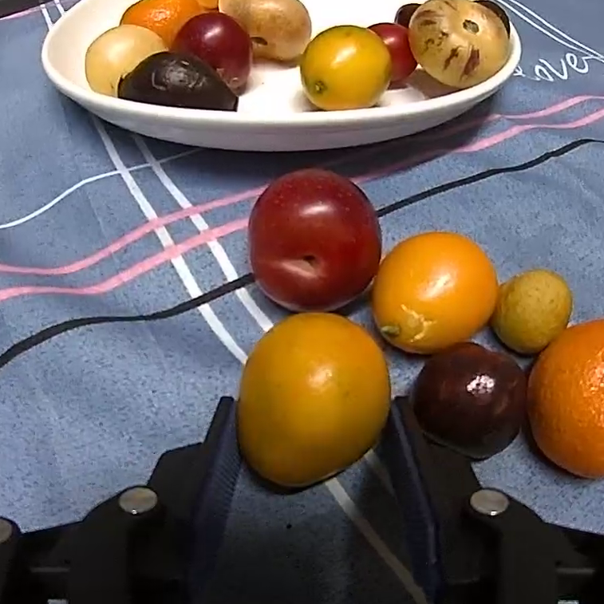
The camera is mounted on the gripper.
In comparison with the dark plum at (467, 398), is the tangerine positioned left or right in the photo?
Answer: right
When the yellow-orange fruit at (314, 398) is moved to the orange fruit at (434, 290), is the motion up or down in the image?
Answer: up
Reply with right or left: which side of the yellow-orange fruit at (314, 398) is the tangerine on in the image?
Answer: right
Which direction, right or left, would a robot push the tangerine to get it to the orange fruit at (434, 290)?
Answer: left
